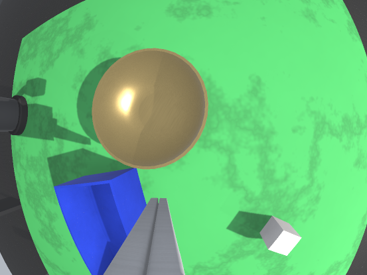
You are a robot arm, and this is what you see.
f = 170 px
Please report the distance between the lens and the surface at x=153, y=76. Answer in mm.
204 millimetres
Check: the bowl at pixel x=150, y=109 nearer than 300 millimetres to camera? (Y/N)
Y
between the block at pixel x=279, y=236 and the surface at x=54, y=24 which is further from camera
The surface at x=54, y=24
